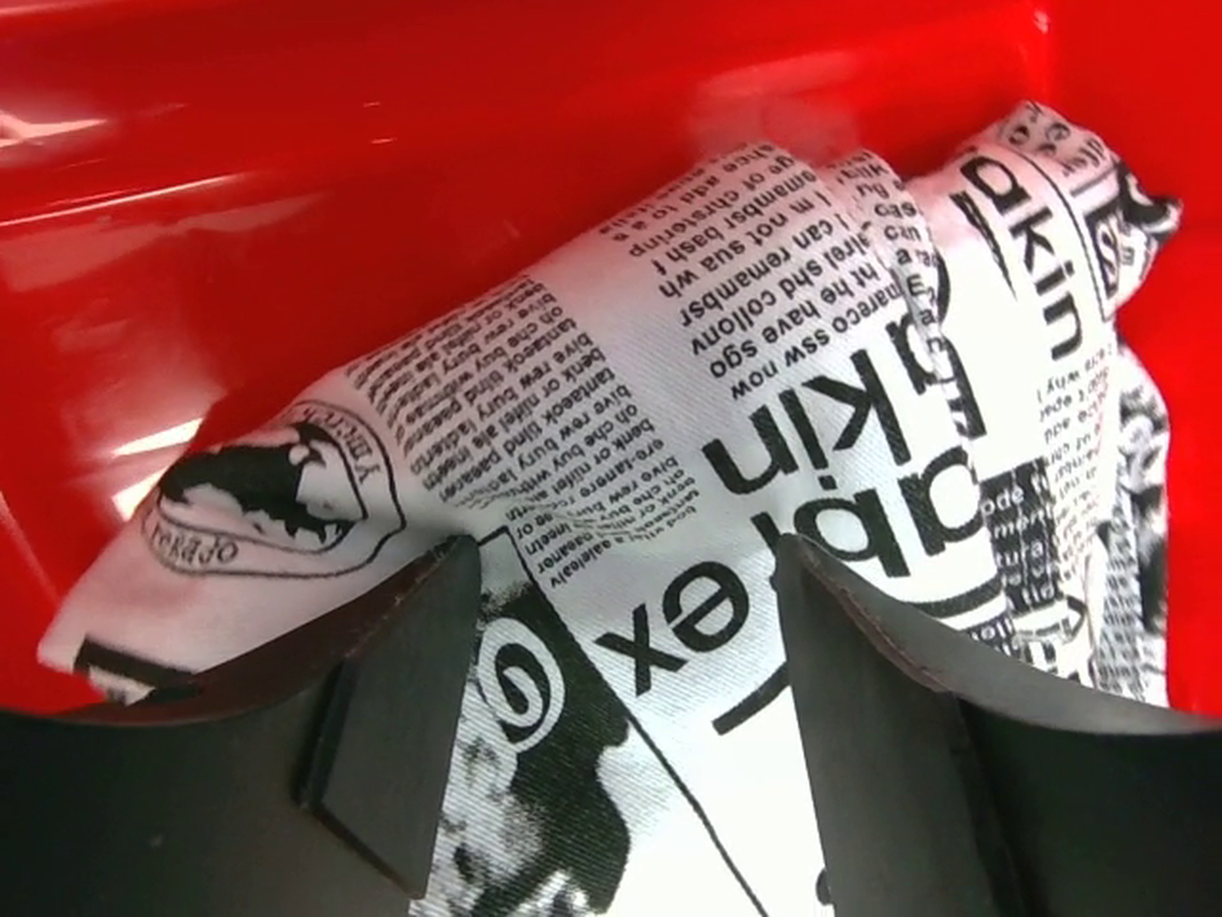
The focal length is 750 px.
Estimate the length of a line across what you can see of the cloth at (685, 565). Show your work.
True size ≈ 11.5 cm
Edge pixels: (523, 276), (805, 779)
Size in the image = √((805 - 523)² + (779 - 276)²) = 577 px
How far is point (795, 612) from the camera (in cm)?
13.1
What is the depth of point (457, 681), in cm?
12.8
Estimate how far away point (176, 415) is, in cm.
14.1
